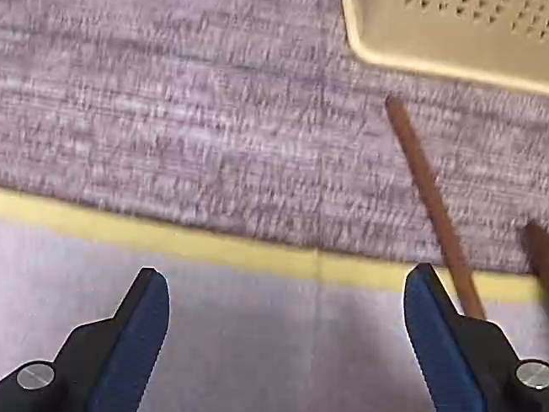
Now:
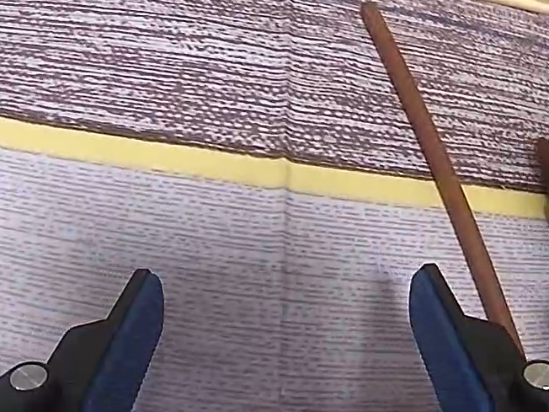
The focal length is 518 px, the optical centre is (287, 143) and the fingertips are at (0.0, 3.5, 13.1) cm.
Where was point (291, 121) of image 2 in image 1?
[323, 215]
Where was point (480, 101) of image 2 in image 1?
[492, 192]
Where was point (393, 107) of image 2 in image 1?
[413, 200]
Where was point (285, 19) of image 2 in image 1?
[317, 112]
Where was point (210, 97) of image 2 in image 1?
[248, 190]
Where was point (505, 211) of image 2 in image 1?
[511, 296]
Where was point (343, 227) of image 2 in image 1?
[367, 313]
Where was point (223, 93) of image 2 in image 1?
[261, 187]
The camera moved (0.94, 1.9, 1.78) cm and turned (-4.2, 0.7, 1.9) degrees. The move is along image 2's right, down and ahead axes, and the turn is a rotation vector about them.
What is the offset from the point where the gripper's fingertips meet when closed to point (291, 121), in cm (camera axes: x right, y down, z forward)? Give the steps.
Match in image 1: (323, 215)
Lens distortion: small
With the camera's turn undone = (323, 215) rotated by (4.2, -0.7, -1.9) degrees = (318, 175)
Shift in y = 175 - 121 = 54 px
Pixels from centre = 175 - 143 = 32 px
Depth = (focal length * move down - pixels from centre * move ahead) / shift = (518 * 1.9 - 32 * 1.78) / 54 = (984.2 - 56.96) / 54 = 927.24 / 54 = 17.2 cm
Right of the camera = (x - centre x) * depth / focal length = (291 - 287) * 17.2 / 518 = 0.1 cm
Down from the camera = (y - centre y) * depth / focal length = (121 - 143) * 17.2 / 518 = -0.7 cm
From the fingertips = (right, down, depth) - fingertips = (0.1, -0.7, 17.2) - (0.0, 3.5, 13.1) = (0.1, -4.2, 4.1) cm
Between the fingers? no
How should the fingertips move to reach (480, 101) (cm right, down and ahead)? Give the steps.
Match in image 1: (492, 192)
Lens distortion: too large to triangulate
Estimated depth ≈ 19.2 cm
Right of the camera ≈ 7.5 cm
Down from the camera ≈ -1.6 cm
From the fingertips = (right, down, depth) - fingertips = (7.5, -1.6, 19.2) - (0.0, 3.5, 13.1) = (7.5, -5.1, 6.1) cm
Between the fingers? no
